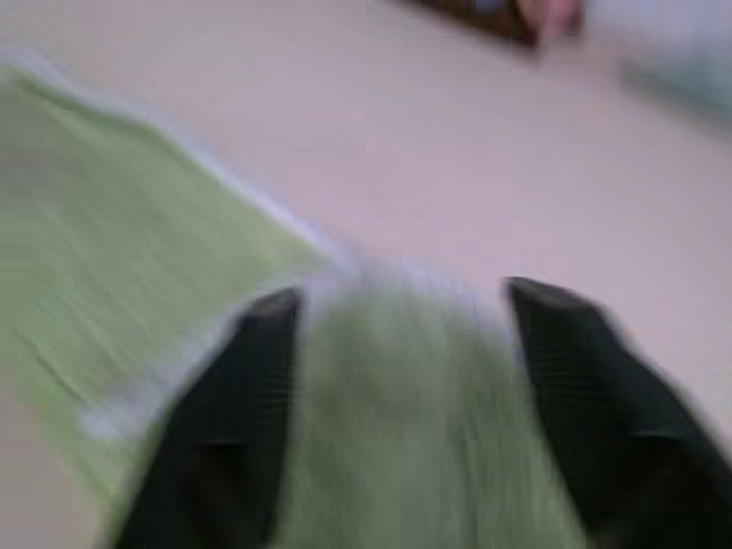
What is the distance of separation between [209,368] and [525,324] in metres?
0.064

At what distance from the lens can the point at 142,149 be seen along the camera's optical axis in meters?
0.223

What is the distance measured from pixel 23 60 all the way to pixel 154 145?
0.129 metres

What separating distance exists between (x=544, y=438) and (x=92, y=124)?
255 mm

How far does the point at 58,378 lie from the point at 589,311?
14.8 cm

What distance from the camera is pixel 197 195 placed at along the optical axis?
20.7 cm

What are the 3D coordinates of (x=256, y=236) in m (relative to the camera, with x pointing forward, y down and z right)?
(0.195, -0.016, -0.044)

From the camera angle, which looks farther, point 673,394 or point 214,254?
point 214,254

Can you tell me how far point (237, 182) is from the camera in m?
0.215

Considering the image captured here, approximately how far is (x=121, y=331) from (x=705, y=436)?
6.17 inches

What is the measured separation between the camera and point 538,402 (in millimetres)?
88

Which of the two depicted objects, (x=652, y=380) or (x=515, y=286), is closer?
(x=652, y=380)

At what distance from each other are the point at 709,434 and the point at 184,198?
20.1cm

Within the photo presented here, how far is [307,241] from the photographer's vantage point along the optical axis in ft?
0.643

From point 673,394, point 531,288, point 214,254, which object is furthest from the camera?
point 214,254

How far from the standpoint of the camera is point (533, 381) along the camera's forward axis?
9.1 centimetres

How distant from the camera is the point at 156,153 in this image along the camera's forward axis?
0.726 ft

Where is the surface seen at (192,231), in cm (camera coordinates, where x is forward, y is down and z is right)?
(19.3, -1.8, -7.2)

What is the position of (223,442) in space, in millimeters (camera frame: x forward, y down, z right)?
(62, 23, -19)

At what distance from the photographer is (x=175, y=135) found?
0.769 ft

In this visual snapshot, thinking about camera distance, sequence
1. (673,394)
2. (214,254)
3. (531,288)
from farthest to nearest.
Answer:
(214,254) → (531,288) → (673,394)

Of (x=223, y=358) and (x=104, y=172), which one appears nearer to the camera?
(x=223, y=358)

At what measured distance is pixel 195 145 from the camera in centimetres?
23.0
